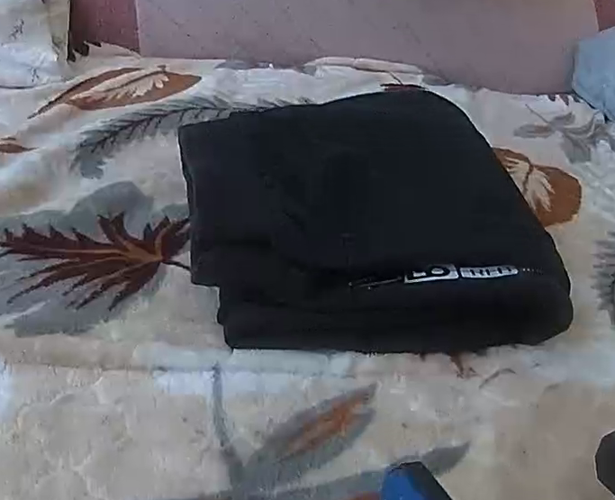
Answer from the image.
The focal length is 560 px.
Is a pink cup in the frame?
No.
Point to the pink headboard.
<334, 4>
